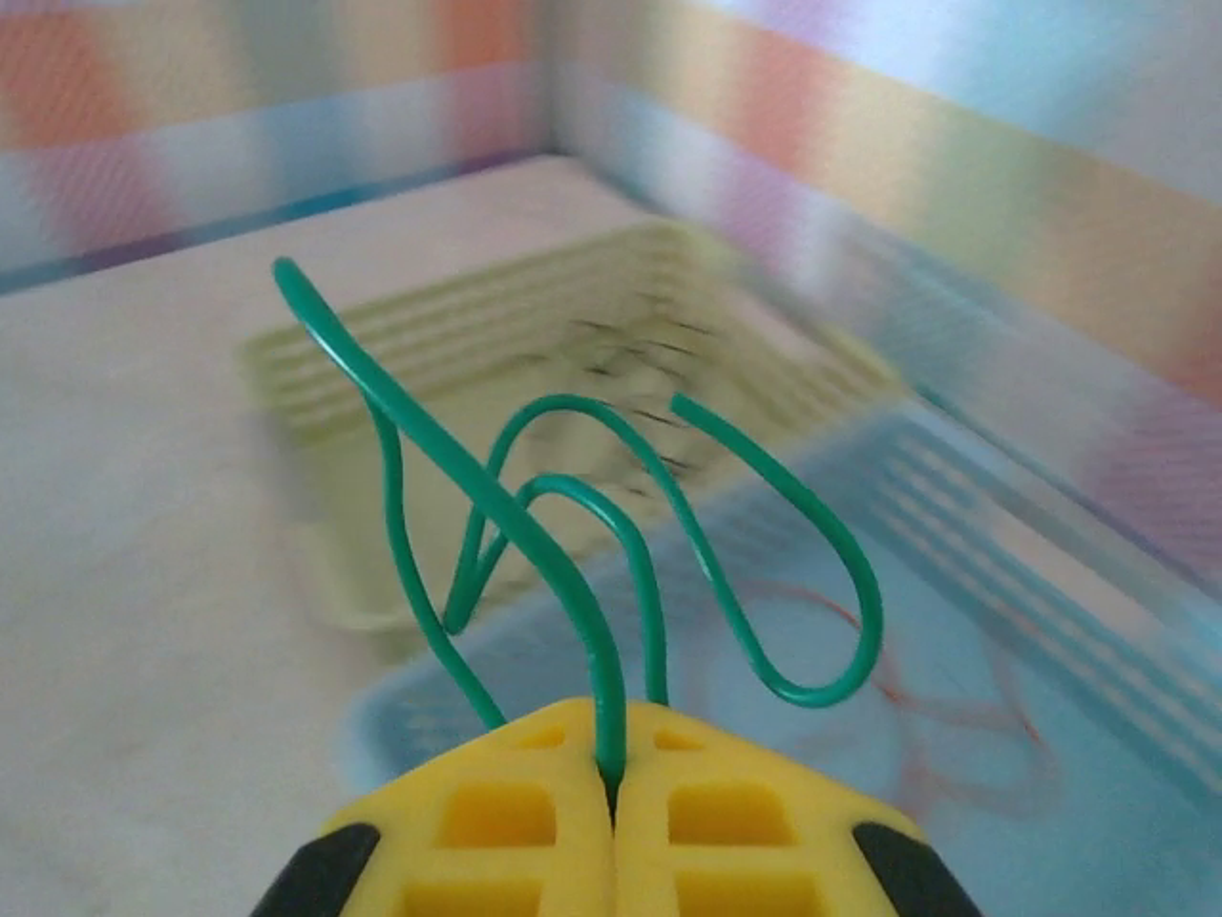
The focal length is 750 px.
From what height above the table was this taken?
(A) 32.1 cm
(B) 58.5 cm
A
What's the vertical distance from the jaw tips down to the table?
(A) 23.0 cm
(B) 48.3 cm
A
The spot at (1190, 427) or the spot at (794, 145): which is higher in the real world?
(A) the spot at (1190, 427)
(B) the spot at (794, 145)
B
